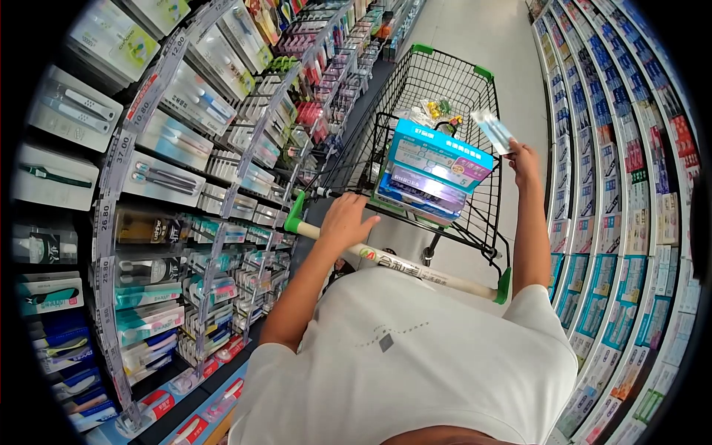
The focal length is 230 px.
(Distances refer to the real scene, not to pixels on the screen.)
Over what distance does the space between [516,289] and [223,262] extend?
72.3cm

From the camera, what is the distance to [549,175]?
128.8 cm

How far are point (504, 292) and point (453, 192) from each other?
0.270 metres

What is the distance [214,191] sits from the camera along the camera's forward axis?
0.467m

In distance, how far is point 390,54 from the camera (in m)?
1.243

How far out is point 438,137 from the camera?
42.4cm

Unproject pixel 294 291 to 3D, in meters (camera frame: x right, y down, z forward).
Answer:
(-0.108, 0.105, 0.350)

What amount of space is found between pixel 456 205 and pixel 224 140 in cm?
63.7

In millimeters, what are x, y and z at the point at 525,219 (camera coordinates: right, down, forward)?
(333, -15, 375)

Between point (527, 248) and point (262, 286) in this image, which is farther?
point (262, 286)

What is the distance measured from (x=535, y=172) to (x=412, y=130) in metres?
0.277

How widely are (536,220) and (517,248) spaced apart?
71 millimetres

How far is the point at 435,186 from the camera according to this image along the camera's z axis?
52.0 centimetres

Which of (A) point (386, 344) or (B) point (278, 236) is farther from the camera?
(B) point (278, 236)

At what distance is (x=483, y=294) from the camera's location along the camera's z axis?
42.8cm

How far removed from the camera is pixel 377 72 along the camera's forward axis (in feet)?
4.431

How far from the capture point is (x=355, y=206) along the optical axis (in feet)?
1.452

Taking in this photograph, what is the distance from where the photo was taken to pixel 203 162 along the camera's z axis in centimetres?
39.7

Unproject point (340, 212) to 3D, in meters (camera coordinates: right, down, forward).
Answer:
(-0.039, -0.028, 0.430)

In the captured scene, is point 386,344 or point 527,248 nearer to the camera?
point 386,344

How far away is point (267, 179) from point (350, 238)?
394 millimetres

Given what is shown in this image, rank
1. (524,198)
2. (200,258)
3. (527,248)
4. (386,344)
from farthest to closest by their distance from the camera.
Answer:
1. (200,258)
2. (524,198)
3. (527,248)
4. (386,344)

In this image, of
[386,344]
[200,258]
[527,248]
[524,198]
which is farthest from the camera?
[200,258]
